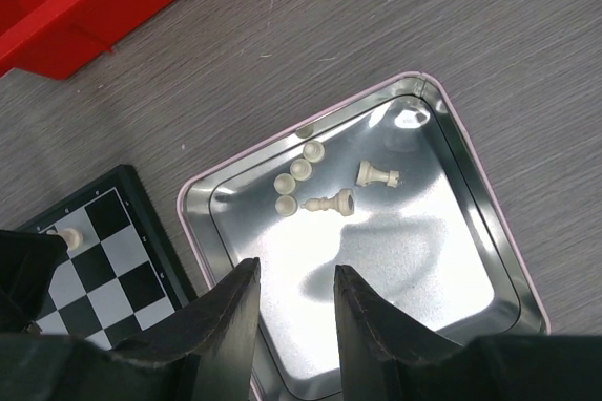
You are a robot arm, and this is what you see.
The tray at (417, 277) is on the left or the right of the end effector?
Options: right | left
right

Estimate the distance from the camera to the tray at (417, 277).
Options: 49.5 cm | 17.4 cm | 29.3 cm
29.3 cm

